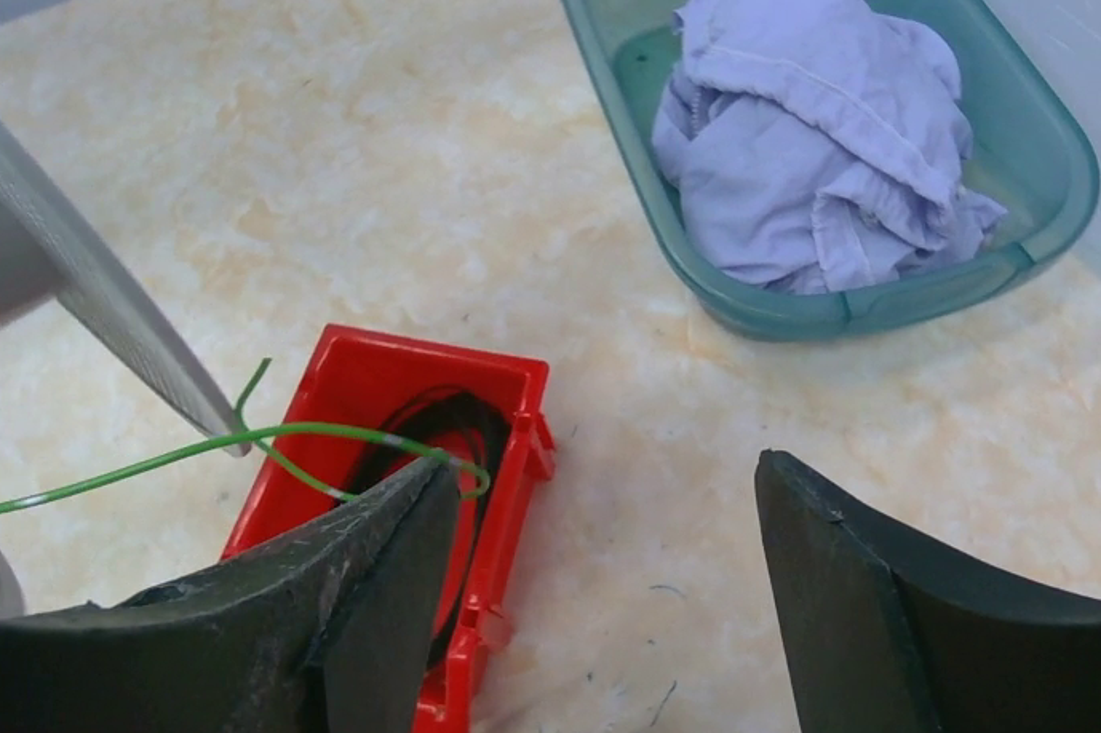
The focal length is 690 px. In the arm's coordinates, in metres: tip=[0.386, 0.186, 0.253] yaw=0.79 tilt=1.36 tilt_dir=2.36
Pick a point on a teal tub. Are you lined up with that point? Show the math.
Teal tub: pixel (1034, 166)
Spot straight below the gripper: (619, 626)
Gap right in the picture ≈ 0.245 m
Gap up in the picture ≈ 0.246 m
Picture right, in the arm's axes = (cos(yaw), sin(yaw)) = (cos(0.79), sin(0.79)) = (0.704, 0.710)
Picture up, in the arm's axes = (-sin(yaw), cos(yaw)) = (-0.710, 0.704)
Move = gap right × picture right + gap up × picture up = 0.245 × (0.704, 0.710) + 0.246 × (-0.710, 0.704) = (-0.002, 0.347) m
New position = tip + move = (0.386, 0.186) + (-0.002, 0.347) = (0.384, 0.533) m
Distance to move = √((-0.002)² + 0.347²) = 0.347 m
Lined up (within 0.02 m)? 0.347 ≥ 0.02, so no
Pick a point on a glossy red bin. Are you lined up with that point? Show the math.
Glossy red bin: pixel (371, 368)
Spot straight below the gripper: (619, 626)
Gap right in the picture ≈ -0.130 m
Gap up in the picture ≈ 0.119 m
Picture right, in the arm's axes = (cos(yaw), sin(yaw)) = (cos(0.79), sin(0.79)) = (0.704, 0.710)
Picture up, in the arm's axes = (-sin(yaw), cos(yaw)) = (-0.710, 0.704)
Move = gap right × picture right + gap up × picture up = -0.130 × (0.704, 0.710) + 0.119 × (-0.710, 0.704) = (-0.176, -0.009) m
New position = tip + move = (0.386, 0.186) + (-0.176, -0.009) = (0.210, 0.177) m
Distance to move = √((-0.176)² + (-0.009)²) = 0.176 m
Lined up (within 0.02 m)? 0.176 ≥ 0.02, so no
